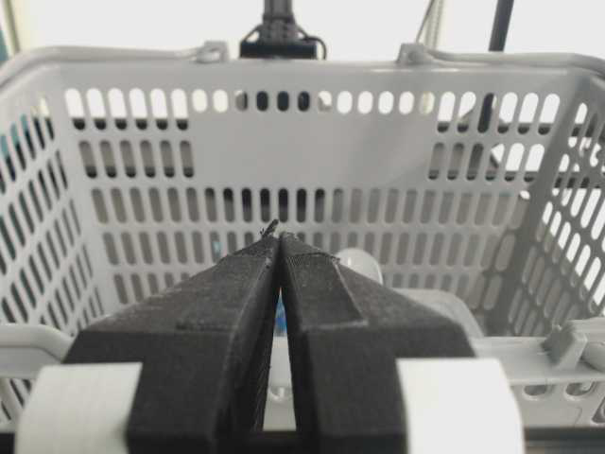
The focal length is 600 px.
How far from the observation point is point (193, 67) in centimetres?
41.8

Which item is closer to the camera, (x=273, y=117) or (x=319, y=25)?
(x=273, y=117)

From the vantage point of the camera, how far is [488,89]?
43.9 cm

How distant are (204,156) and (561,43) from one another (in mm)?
945

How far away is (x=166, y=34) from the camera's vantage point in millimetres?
1081

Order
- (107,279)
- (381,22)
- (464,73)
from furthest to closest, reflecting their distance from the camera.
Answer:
(381,22) → (107,279) → (464,73)

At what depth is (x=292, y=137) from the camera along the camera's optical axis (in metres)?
0.47

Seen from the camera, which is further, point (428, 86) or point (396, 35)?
point (396, 35)

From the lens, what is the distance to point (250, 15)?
106.3 centimetres

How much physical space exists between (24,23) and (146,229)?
76.0 cm

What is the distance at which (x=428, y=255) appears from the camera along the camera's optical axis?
538mm

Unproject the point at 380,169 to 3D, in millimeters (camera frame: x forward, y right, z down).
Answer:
(491, 72, -43)

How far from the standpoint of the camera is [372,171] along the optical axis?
49.2cm

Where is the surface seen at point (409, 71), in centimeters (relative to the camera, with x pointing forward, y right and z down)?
(42.1, 8.3, -10.6)

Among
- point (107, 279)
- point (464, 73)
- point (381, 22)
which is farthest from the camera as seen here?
point (381, 22)

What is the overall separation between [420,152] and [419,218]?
0.07 metres

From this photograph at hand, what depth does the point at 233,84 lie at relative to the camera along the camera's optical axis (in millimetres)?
428

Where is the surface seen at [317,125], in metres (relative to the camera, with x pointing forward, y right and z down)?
(0.464, 0.020, -0.075)

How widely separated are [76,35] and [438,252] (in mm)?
840

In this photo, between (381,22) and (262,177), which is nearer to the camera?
(262,177)

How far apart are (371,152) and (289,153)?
0.07 meters

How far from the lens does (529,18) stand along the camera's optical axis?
1.13 meters

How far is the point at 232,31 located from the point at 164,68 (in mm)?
696
